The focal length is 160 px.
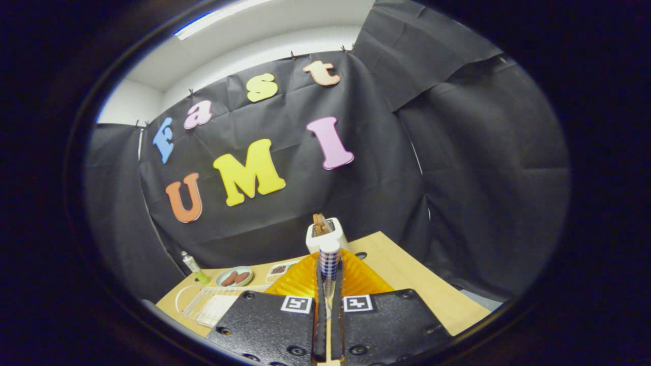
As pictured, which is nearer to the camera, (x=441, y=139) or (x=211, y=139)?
(x=441, y=139)

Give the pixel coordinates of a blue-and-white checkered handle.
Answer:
(329, 265)

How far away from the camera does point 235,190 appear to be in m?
0.72

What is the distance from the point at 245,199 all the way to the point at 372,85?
1009mm

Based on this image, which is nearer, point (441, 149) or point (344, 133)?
point (441, 149)

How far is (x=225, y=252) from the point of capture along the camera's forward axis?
70.7 centimetres

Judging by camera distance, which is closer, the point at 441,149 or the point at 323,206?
the point at 441,149

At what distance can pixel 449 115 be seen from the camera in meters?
0.45

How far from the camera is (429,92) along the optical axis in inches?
18.38

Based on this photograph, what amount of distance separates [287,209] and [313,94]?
71.5 centimetres

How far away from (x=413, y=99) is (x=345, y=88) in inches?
15.46

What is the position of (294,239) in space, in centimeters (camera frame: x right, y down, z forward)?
(-17.8, 30.0, 76.0)

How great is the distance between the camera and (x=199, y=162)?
678 millimetres

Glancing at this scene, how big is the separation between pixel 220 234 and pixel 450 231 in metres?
1.22

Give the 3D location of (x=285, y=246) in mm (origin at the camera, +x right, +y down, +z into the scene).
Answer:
(-227, 346, 753)

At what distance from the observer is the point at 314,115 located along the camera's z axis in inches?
30.56

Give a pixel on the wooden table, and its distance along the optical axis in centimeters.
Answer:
(406, 279), 31.1 centimeters

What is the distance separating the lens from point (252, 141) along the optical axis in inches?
28.95

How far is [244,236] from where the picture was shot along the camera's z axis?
2.380 ft
